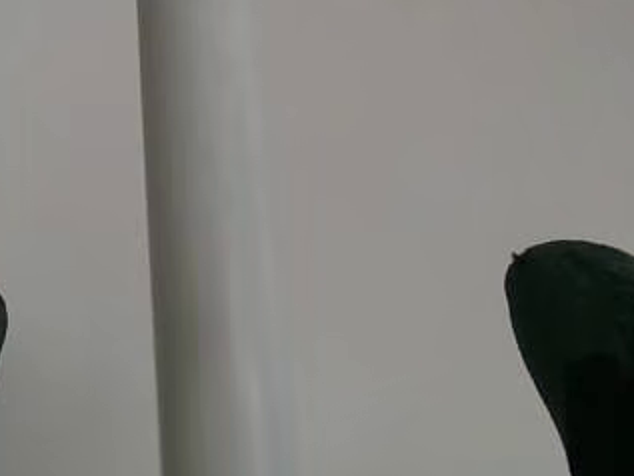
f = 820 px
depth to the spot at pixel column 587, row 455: 87 mm
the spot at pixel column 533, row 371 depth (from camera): 102 mm
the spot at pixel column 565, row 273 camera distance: 93 mm
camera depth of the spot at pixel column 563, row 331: 91 mm
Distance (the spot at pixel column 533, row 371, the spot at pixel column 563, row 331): 13 mm
